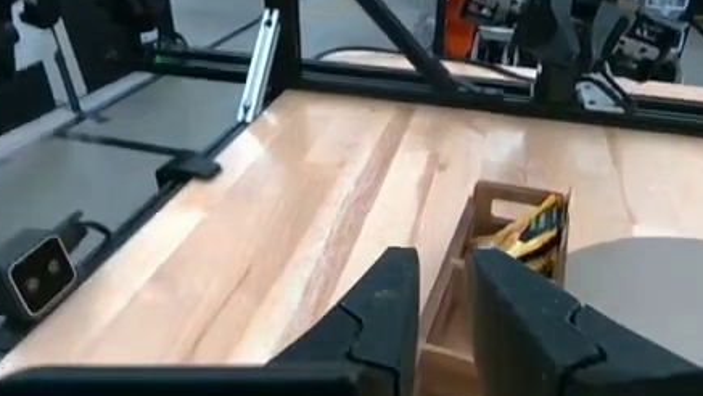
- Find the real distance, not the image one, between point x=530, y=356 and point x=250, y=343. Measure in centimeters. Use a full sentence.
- Between point x=530, y=356 and point x=250, y=343, the distance is 31.2 centimeters.
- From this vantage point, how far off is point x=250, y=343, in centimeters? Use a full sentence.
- From where the picture was taken, point x=250, y=343 is about 35.8 centimeters away.
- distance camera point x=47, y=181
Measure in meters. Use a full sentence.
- In this image, the depth of point x=47, y=181 is roughly 2.184 meters.
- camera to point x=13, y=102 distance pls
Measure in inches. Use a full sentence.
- Point x=13, y=102 is at a depth of 94.3 inches.
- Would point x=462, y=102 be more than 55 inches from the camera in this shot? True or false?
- false
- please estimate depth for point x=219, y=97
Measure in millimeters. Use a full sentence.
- Point x=219, y=97 has a depth from the camera of 2902 millimeters.
